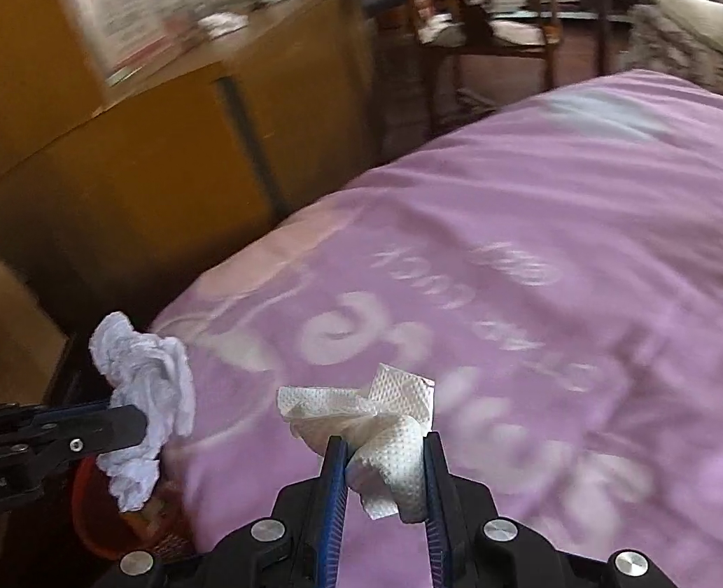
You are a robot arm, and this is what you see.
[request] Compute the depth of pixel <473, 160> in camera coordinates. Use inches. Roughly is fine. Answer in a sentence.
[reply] Seen from the camera, pixel <473, 160> lies at a depth of 16 in.
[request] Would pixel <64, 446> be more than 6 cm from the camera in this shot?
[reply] yes
